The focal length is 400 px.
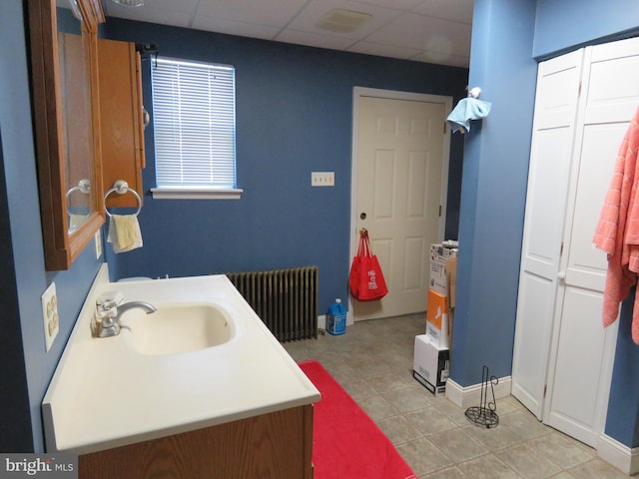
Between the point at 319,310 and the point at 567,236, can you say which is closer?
the point at 567,236

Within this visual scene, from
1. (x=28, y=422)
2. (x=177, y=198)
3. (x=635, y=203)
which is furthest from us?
(x=177, y=198)

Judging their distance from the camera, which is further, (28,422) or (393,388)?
(393,388)

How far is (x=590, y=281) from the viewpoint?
199cm

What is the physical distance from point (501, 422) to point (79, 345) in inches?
86.5

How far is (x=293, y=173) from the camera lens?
11.1ft

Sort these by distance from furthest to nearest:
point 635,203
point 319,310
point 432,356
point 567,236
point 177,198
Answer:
point 319,310
point 177,198
point 432,356
point 567,236
point 635,203

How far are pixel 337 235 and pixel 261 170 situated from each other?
90cm

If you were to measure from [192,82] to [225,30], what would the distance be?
0.44m

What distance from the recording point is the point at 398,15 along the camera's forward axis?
2604 mm

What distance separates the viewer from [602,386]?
1974mm

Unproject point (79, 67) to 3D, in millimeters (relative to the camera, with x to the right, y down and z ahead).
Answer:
(-712, -511, 1198)

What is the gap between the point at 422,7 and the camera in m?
2.47

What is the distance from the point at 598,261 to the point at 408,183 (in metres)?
2.08

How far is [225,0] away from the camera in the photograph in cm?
241

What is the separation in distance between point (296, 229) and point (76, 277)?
7.58 feet

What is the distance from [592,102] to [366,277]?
7.09ft

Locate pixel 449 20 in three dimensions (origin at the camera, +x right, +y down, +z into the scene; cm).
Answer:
(86, -145, 267)

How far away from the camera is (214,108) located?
3.09 m

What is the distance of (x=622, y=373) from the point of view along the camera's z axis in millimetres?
1886

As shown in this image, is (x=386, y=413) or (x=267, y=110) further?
(x=267, y=110)

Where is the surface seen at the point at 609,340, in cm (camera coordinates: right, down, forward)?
(139, 48, 193)

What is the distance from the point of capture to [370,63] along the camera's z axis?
351 cm
